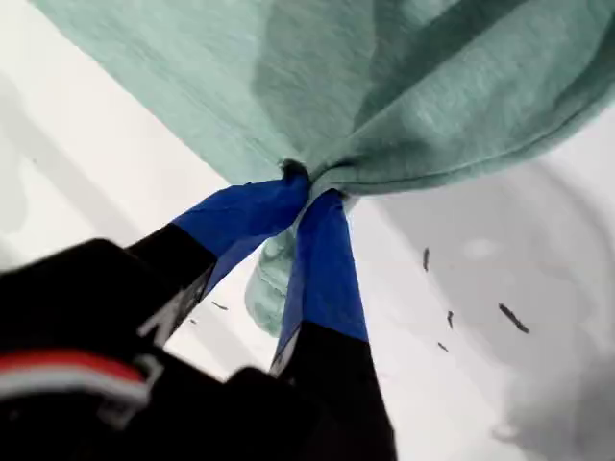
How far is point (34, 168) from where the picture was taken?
Roughly 0.365 meters from the viewpoint.

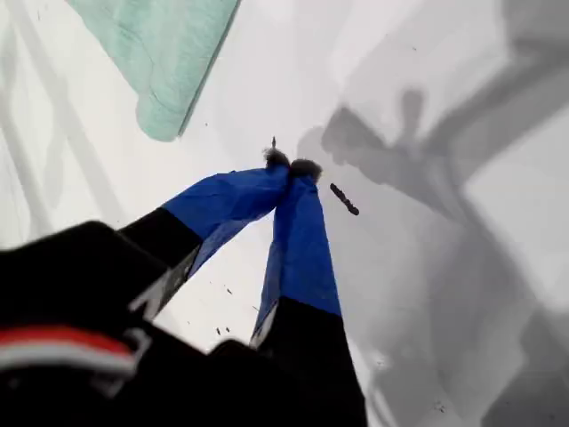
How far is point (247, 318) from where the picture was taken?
Roughly 0.261 meters from the viewpoint.

